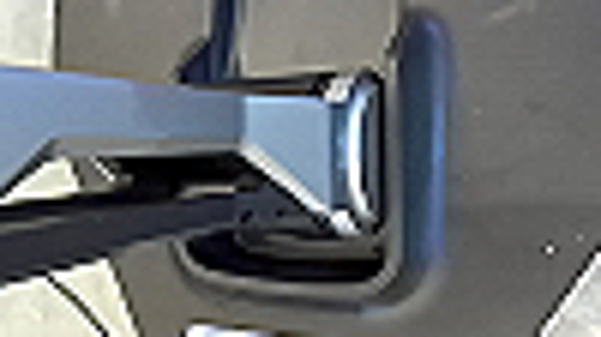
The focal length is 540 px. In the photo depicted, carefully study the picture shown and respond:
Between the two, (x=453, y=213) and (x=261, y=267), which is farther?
(x=261, y=267)

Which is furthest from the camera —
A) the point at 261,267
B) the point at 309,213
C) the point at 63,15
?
the point at 63,15

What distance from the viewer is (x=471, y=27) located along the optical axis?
401mm

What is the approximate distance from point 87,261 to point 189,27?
1.214ft

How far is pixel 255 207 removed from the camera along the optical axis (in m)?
0.318

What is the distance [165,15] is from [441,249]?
363mm

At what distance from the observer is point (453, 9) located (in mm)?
409

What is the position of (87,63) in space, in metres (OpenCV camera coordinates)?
(-0.227, -0.113, 0.612)

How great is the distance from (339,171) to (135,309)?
1.006ft

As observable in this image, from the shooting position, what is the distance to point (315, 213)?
352mm

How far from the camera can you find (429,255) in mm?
395

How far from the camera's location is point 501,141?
1.256 feet

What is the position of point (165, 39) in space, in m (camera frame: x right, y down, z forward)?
(-0.134, -0.129, 0.563)

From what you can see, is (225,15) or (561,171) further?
(225,15)

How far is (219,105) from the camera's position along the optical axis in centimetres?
27.8

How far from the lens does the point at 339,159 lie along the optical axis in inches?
14.22

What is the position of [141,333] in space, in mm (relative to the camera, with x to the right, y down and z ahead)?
(-157, 166, 557)

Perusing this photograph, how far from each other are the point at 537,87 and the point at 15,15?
1.011m

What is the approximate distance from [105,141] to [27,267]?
0.174 feet

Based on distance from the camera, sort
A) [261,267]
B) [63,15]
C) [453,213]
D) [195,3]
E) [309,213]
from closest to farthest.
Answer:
[309,213], [453,213], [261,267], [195,3], [63,15]

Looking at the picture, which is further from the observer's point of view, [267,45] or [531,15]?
[267,45]

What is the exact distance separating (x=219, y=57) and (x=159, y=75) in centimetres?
6.6

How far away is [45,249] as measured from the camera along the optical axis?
20.9 centimetres
